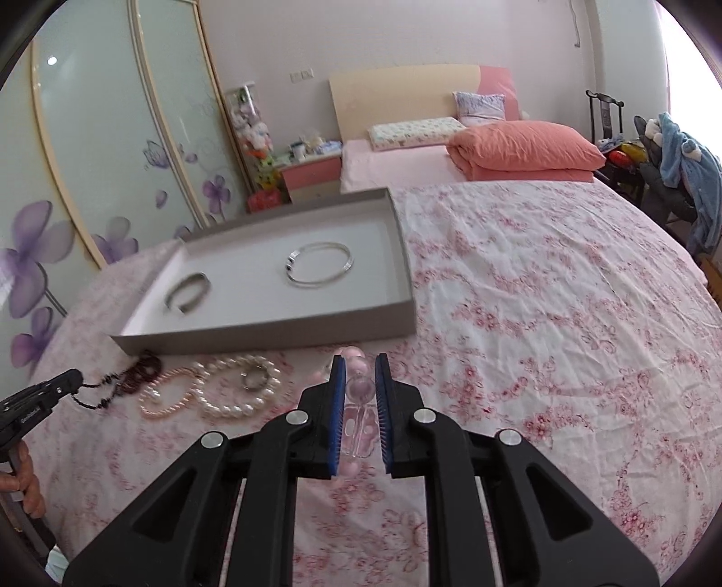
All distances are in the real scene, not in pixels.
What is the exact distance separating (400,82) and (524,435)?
2.24 meters

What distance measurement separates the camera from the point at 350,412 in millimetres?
110

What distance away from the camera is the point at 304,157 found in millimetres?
1821

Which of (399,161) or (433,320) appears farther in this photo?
(399,161)

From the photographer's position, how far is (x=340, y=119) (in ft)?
5.95

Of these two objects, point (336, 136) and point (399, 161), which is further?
point (336, 136)

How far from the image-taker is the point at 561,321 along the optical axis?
17.5 centimetres

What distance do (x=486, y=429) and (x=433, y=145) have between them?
1760mm

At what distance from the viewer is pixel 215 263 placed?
335 mm

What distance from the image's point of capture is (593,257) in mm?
215

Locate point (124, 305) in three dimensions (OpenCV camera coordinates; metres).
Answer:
(-0.376, 0.019, 0.326)

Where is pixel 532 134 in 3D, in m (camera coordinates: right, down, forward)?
(0.734, -0.675, 0.877)

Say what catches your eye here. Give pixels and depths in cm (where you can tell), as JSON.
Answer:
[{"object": "pink crystal bead bracelet", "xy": [359, 389]}, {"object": "grey tray", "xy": [271, 337], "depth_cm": 19.6}]

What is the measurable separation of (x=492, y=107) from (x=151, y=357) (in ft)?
7.68

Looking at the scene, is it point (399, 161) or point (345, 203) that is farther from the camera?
point (399, 161)

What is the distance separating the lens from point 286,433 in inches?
2.54

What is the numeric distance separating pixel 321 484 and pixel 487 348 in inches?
5.44

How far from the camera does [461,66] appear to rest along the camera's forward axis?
1.50 metres
